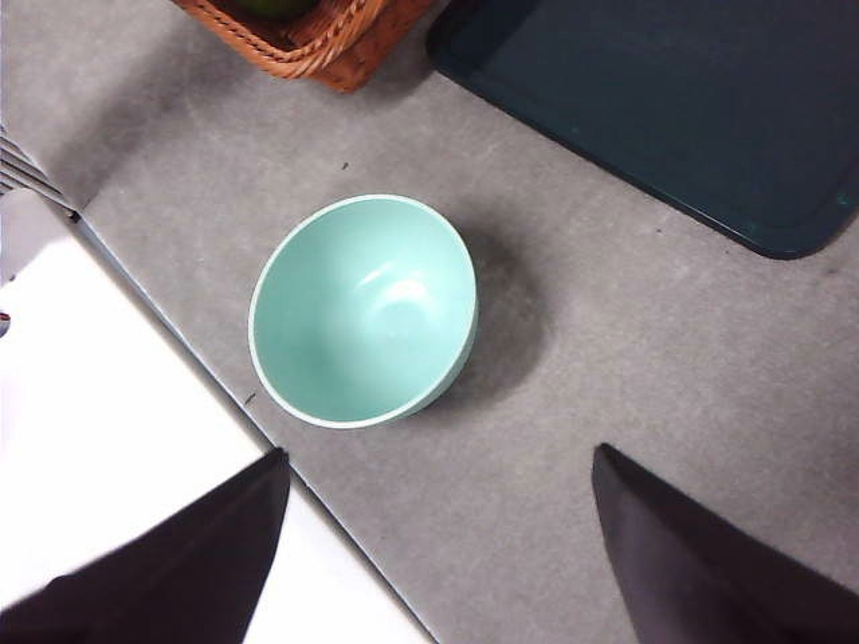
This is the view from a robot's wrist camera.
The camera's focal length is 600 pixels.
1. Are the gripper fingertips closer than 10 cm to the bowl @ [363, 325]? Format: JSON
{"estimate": false}
